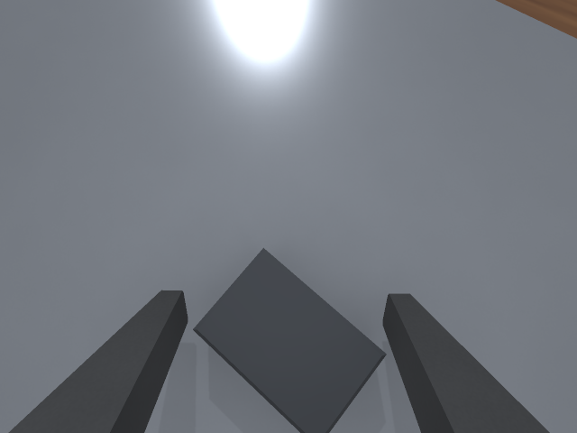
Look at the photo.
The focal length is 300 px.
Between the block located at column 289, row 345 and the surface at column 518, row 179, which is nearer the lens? Closer: the block located at column 289, row 345
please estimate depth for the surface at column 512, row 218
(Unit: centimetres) It's roughly 12.8cm from the lens.
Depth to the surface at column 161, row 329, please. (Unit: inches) Depth: 3.6in.
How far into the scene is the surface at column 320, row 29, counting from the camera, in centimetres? It's 14.9cm away.
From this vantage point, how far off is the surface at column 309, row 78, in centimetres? I'd say 14.3cm.
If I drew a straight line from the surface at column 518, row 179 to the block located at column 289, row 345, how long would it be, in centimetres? 12.1cm or so.
